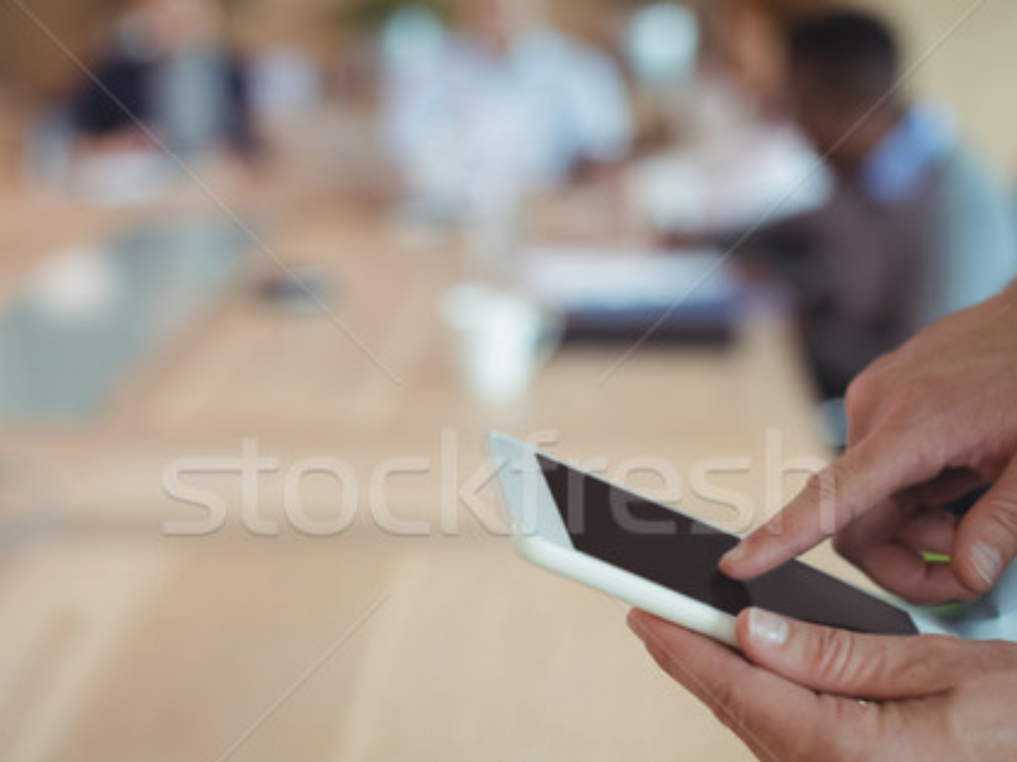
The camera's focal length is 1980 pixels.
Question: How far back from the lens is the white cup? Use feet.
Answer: 5.1

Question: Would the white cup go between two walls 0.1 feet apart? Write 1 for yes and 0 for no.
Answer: 0

